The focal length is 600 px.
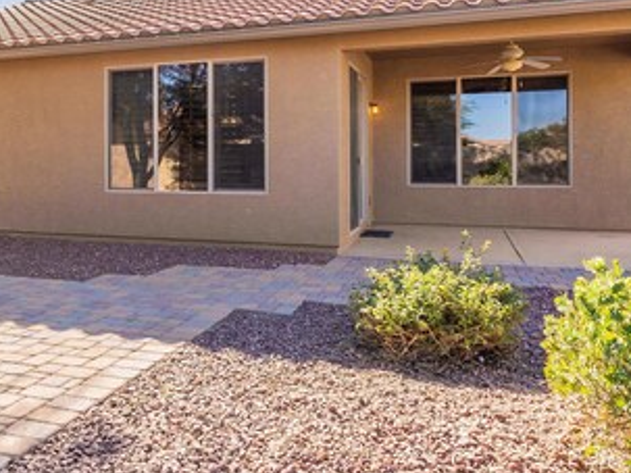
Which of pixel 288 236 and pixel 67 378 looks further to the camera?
pixel 288 236

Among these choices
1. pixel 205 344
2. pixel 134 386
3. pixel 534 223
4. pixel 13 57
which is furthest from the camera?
pixel 534 223

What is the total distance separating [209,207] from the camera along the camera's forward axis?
857 centimetres

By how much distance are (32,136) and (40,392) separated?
22.0 ft

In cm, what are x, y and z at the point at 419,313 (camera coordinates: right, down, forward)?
(68, 50, 439)

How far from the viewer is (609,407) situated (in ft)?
9.35

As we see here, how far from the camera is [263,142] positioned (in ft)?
27.0

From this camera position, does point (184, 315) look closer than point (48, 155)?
Yes

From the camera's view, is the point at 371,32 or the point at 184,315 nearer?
the point at 184,315

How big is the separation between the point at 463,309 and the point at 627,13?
15.5 feet

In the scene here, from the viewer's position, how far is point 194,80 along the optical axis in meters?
8.33

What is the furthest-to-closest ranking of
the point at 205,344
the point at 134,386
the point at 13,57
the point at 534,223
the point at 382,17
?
the point at 534,223
the point at 13,57
the point at 382,17
the point at 205,344
the point at 134,386

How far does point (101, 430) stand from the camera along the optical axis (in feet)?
10.4

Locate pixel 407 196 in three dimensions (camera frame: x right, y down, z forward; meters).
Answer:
(1.58, -0.77, 11.16)

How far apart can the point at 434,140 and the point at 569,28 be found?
390 cm

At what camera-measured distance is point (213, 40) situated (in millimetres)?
7885

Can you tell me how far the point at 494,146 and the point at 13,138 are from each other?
817 cm

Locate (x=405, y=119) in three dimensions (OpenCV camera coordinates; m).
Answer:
(1.56, -2.15, 10.97)

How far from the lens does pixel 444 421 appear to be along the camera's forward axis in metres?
3.47

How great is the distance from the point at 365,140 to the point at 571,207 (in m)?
3.56

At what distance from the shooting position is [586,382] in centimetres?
292

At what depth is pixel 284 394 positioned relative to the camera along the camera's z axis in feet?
12.3

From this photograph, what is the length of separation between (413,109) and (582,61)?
2.75 metres
